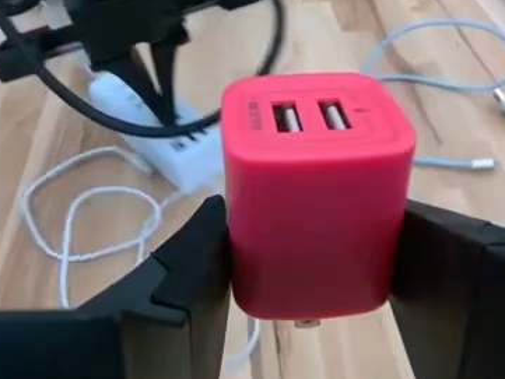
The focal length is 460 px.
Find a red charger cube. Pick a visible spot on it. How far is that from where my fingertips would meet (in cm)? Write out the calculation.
Where the fingertips would meet: at (292, 215), depth ~ 10.9 cm
Red charger cube: at (316, 186), depth ~ 7.6 cm
Ahead = object depth - fingertip depth = 7.6 - 10.9 = -3.3 cm
Right of the fingertips ~ 0.1 cm
Down from the fingertips ~ -1.0 cm
Distance = sqrt(ahead**2 + right**2 + down**2) = sqrt((-3.3)**2 + 0.1**2 + (-1.0)**2) = 3.4 cm
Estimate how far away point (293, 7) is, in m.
0.54
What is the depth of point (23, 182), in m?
0.38
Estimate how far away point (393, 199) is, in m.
0.08
